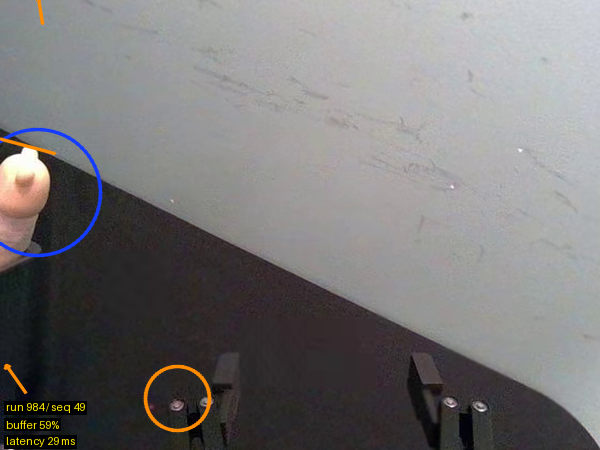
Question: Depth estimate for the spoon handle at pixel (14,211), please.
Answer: 140 mm.

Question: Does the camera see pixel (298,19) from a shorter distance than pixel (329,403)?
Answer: Nope.

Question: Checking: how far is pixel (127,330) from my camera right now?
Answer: 307 mm.

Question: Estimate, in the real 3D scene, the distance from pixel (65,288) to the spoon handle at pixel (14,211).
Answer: 207 mm.

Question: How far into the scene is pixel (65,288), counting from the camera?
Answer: 322 mm.

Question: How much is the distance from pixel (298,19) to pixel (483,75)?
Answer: 164 mm.

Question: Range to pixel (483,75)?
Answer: 341 mm.

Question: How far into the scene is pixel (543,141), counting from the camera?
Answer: 345 mm.

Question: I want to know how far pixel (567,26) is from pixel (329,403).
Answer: 336 mm.

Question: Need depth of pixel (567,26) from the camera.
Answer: 313 mm.

